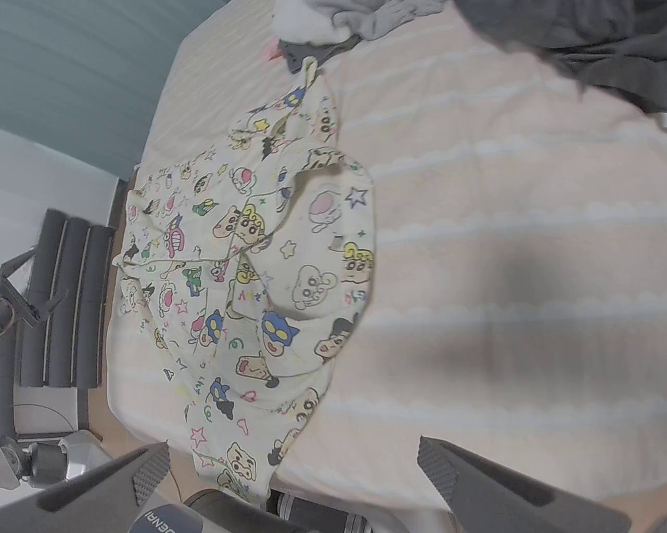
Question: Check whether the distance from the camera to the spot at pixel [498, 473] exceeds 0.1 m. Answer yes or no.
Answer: no

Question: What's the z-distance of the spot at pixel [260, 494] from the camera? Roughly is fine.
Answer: 0.23 m

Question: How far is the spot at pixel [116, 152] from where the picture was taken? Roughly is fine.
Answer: 1.60 m

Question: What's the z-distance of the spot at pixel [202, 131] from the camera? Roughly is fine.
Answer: 0.49 m

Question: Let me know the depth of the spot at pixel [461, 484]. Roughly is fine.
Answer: 0.06 m

